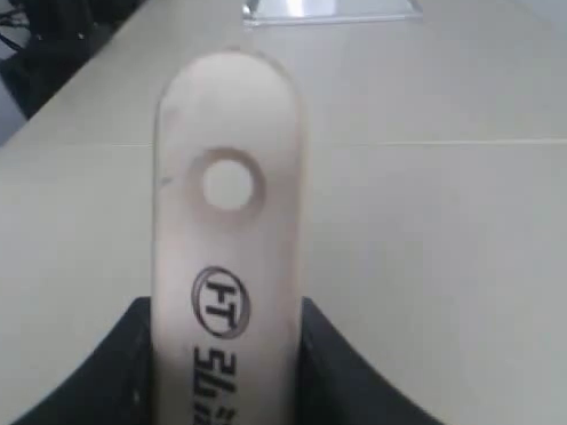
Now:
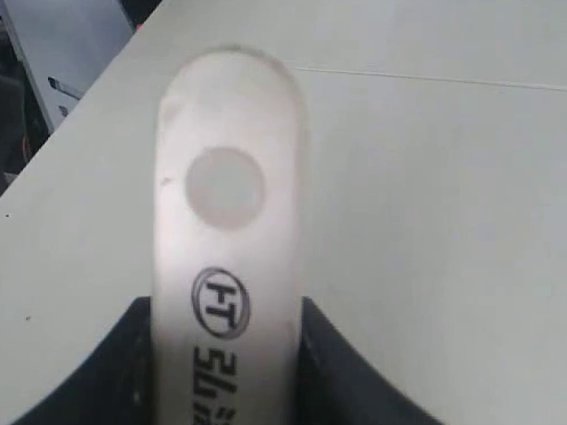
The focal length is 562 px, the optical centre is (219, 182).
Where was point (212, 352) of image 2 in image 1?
moved
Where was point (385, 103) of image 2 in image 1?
hidden
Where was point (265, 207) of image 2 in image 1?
moved
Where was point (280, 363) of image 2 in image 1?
moved
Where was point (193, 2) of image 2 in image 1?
[82, 95]
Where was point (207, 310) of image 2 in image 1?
moved
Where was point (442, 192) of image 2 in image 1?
[325, 240]
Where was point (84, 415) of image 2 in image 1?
on the gripper
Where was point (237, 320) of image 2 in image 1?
moved
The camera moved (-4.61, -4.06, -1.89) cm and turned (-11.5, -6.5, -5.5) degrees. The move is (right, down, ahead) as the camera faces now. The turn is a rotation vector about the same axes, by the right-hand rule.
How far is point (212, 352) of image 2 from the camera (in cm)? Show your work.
In image 1: it moved, so can't triangulate
Depth by eye ≈ 9.1 cm
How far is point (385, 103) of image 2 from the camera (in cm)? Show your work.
In image 1: hidden, so can't triangulate
Depth by eye ≈ 54.9 cm
